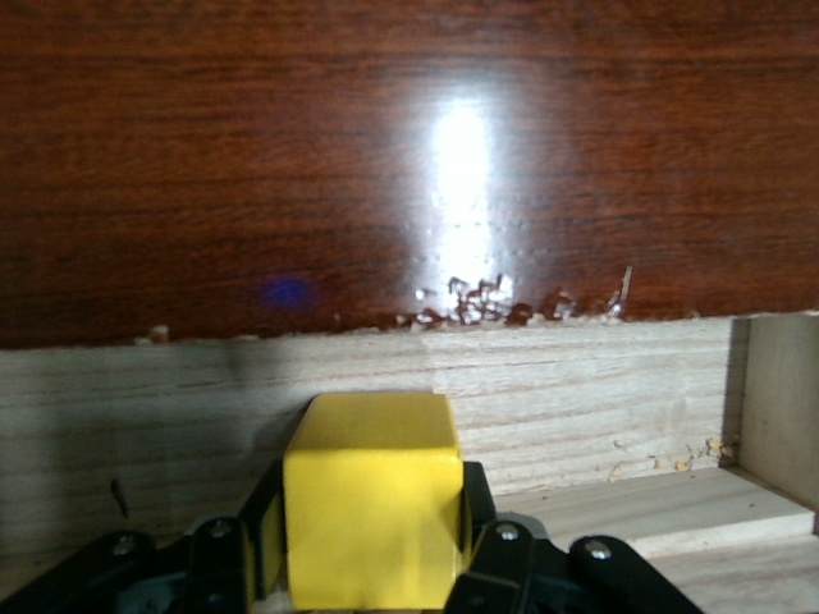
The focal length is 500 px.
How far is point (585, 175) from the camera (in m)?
0.10
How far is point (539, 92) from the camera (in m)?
0.10
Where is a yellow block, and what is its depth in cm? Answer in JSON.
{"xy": [374, 466], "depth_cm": 13.1}
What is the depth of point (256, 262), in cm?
8.9
